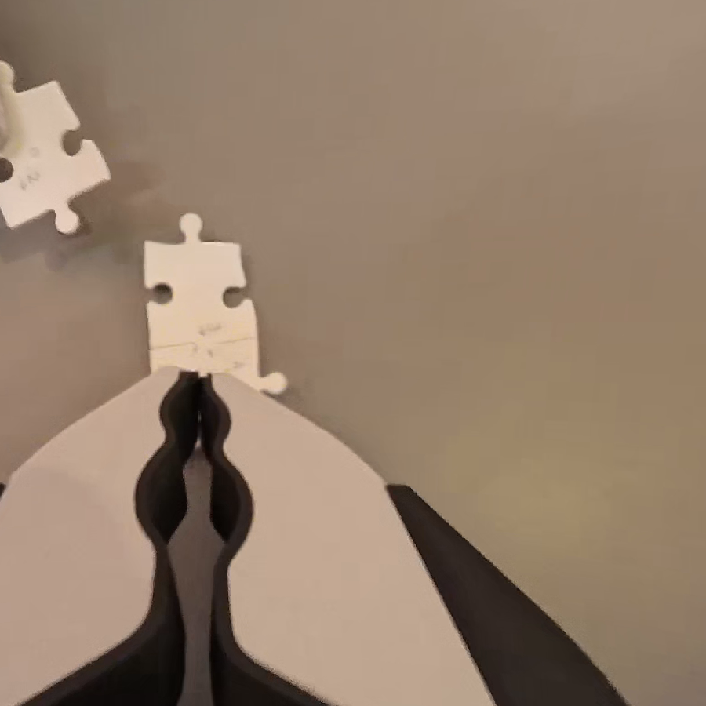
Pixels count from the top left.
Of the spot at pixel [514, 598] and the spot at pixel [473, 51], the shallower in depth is the spot at pixel [514, 598].
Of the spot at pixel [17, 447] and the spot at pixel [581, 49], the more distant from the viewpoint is the spot at pixel [581, 49].
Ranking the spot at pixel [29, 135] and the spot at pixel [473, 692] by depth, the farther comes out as the spot at pixel [29, 135].
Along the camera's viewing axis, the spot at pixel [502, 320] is 17.6 cm out.
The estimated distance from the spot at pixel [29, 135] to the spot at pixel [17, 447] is 7.7 cm.
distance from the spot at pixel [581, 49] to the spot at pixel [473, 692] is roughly 18.2 cm
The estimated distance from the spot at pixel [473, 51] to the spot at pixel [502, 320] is 7.7 cm.
